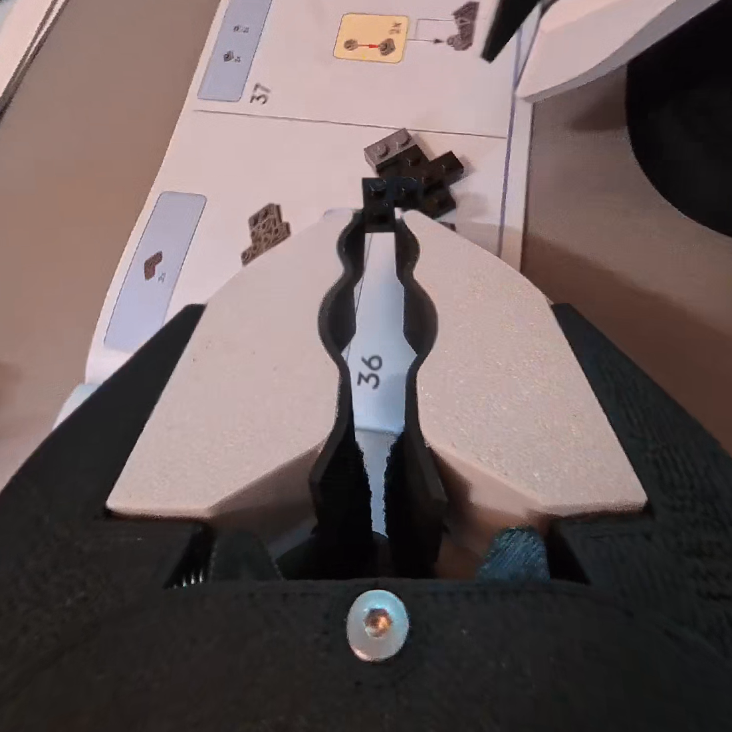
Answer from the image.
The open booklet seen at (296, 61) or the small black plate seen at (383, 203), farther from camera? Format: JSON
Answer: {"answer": "open booklet"}
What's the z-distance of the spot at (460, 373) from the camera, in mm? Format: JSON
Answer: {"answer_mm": 82}
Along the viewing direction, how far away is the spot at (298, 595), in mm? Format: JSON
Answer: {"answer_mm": 57}
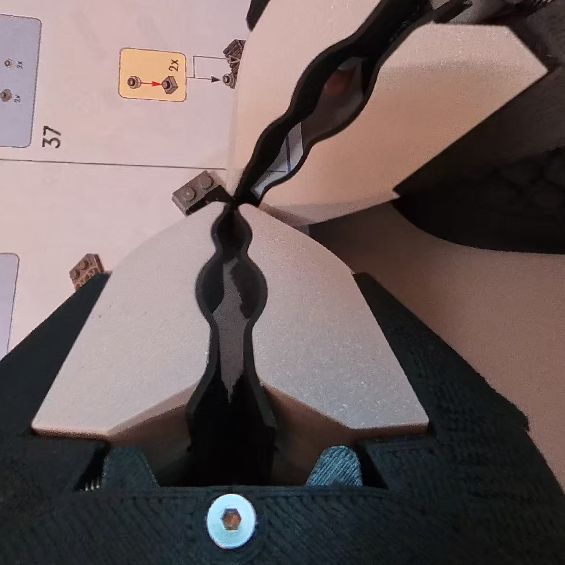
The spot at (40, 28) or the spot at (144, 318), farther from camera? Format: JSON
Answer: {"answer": "spot at (40, 28)"}
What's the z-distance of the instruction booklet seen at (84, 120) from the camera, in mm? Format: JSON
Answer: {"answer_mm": 142}
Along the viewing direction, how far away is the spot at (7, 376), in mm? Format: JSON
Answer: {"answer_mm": 68}
